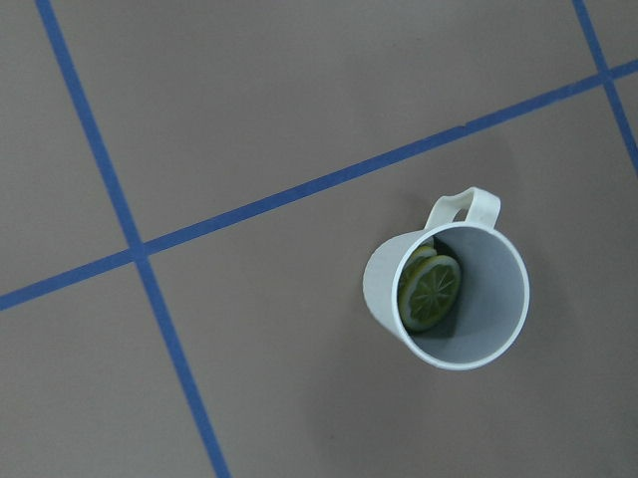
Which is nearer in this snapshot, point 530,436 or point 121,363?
point 121,363

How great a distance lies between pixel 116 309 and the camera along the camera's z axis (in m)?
0.34

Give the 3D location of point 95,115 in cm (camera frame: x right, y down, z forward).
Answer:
(-16.4, -9.3, 33.8)

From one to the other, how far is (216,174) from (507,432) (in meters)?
0.31

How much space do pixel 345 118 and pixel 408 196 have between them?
7.8cm

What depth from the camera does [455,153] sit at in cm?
37.0

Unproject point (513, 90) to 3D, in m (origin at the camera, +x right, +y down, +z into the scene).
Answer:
(0.158, -0.123, 0.376)

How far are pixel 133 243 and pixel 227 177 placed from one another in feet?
0.28

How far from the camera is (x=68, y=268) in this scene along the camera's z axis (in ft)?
1.09

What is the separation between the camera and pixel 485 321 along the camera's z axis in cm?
30.8

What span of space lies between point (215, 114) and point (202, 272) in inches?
4.69

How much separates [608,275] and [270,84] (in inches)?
12.40

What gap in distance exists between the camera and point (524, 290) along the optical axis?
28.0 centimetres

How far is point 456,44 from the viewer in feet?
1.22

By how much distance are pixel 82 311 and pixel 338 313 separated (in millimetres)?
187

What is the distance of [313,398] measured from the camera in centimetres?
35.2

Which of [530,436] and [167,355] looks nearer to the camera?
[167,355]

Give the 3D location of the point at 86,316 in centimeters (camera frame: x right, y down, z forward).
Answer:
(-16.8, 5.4, 33.4)

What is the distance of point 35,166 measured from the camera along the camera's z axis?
1.089 feet

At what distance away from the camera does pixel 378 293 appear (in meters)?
0.30
